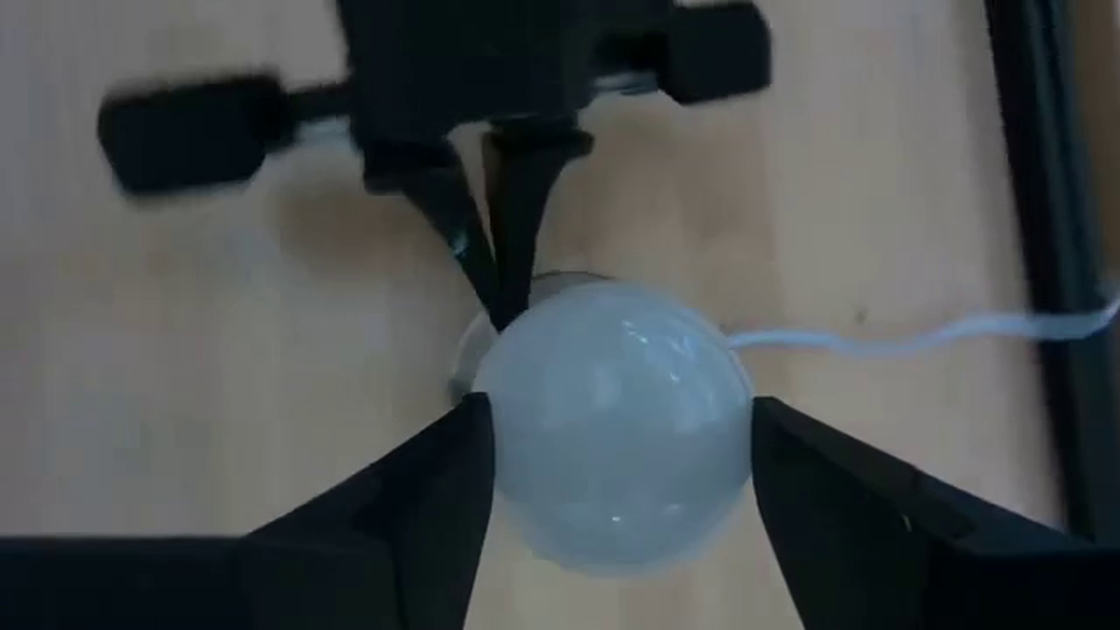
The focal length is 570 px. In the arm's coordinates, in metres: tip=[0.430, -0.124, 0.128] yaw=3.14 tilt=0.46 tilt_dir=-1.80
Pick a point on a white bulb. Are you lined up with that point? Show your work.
White bulb: pixel (613, 378)
Spot straight below the gripper: (617, 414)
Offset right in the image ~ -0.002 m
Offset up in the image ~ 0.006 m
Image right, in the arm's axes = (cos(yaw), sin(yaw)) = (cos(3.14), sin(3.14)) = (-1.000, 0.002)
Image up, in the arm's axes = (-sin(yaw), cos(yaw)) = (-0.002, -1.000)
Move = offset right * image right + offset up * image up = -0.002 * (-1.000, 0.002) + 0.006 * (-0.002, -1.000) = (0.002, -0.006) m
Target = tip + move = (0.430, -0.124) + (0.002, -0.006) = (0.432, -0.130) m
Length of the move = sqrt(0.002**2 + (-0.006)**2) = 0.006 m
Lined up (within 0.02 m)? 0.006 < 0.02, so yes
